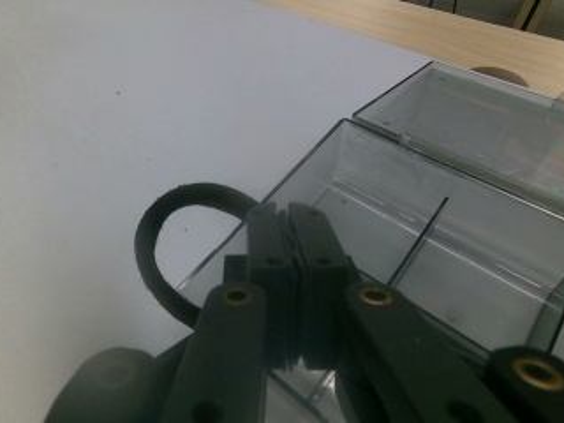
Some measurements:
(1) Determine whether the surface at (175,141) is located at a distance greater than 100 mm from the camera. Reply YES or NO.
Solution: YES
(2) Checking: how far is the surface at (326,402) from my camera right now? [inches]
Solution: ~6.4 in
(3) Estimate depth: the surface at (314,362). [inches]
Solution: ~3.1 in
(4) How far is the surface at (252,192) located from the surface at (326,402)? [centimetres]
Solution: ~11.9 cm
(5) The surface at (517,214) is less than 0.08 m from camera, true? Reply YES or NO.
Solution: NO
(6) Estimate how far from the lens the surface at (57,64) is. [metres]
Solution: ~0.321 m
